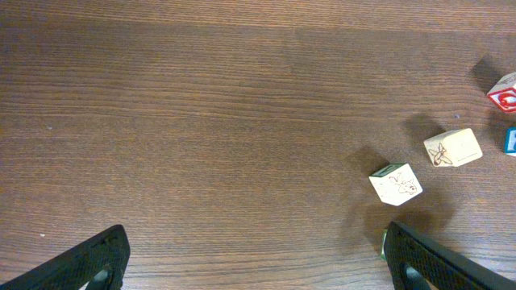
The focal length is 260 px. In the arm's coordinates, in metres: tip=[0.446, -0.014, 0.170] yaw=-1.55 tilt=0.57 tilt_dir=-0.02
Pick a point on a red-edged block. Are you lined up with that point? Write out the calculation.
Red-edged block: pixel (502, 93)
Where the gripper would land: (253, 197)
Error right in the image ≈ 0.262 m
Error up in the image ≈ 0.111 m
Image right, in the arm's axes = (cos(yaw), sin(yaw)) = (cos(-1.55), sin(-1.55)) = (0.021, -1.000)
Image up, in the arm's axes = (-sin(yaw), cos(yaw)) = (1.000, 0.021)
Move = error right × image right + error up × image up = 0.262 × (0.021, -1.000) + 0.111 × (1.000, 0.021) = (0.117, -0.260) m
Goal = tip + move = (0.446, -0.014) + (0.117, -0.260) = (0.563, -0.274) m
Length of the move = √(0.117² + (-0.260)²) = 0.285 m
Lined up (within 0.02 m)? 0.285 ≥ 0.02, so no
